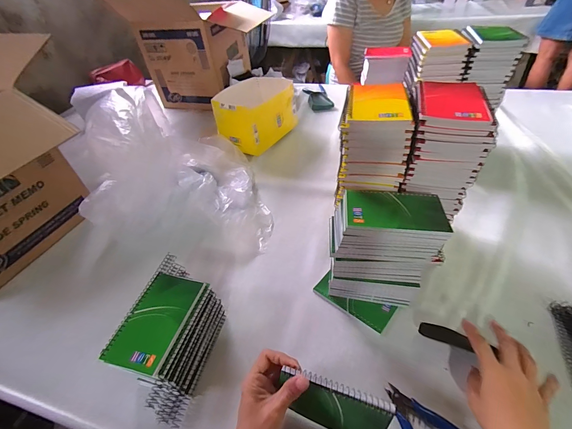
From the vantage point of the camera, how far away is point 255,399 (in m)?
0.32

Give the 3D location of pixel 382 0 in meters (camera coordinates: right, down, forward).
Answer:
(0.385, -0.855, 1.130)

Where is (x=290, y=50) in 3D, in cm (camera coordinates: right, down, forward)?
(3.3, -127.8, 220.2)

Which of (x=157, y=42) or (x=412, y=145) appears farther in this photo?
(x=157, y=42)

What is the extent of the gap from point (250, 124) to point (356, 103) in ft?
1.31

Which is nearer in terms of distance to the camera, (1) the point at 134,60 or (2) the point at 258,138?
(2) the point at 258,138

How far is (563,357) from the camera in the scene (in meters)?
0.40

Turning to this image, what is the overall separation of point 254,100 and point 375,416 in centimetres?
83.9

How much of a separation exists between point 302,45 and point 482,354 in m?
2.37

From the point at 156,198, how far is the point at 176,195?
43 mm

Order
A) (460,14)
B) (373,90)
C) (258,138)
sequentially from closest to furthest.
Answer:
(373,90), (258,138), (460,14)

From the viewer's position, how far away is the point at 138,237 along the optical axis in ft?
1.88

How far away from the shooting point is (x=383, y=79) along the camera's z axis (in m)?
0.86

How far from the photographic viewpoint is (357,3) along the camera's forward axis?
1040mm

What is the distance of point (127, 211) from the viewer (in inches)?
20.42

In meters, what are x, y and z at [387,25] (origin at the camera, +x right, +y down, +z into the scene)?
(0.394, -0.739, 1.105)

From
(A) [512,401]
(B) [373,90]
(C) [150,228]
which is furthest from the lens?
(C) [150,228]

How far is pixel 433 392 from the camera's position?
379 millimetres

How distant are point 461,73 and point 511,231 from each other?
34.2 cm

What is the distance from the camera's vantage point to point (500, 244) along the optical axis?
0.55m

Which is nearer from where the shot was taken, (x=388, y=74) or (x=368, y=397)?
(x=368, y=397)

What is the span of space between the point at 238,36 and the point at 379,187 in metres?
0.92

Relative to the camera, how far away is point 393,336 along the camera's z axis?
43.7cm
